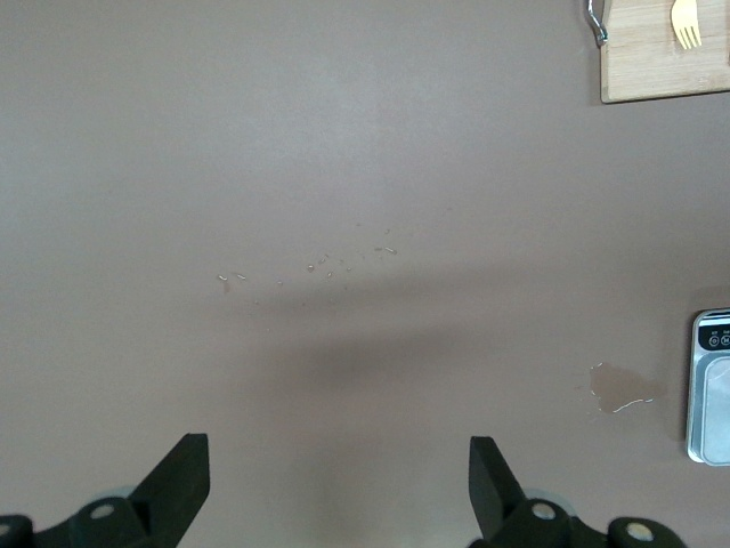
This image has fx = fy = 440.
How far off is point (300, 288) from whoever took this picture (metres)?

0.533 metres.

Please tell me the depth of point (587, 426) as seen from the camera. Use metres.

0.575 metres.

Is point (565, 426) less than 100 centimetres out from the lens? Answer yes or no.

Yes.

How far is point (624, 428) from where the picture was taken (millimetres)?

576 millimetres.

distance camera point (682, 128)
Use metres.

0.497 metres.

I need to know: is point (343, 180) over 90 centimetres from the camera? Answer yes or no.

No.

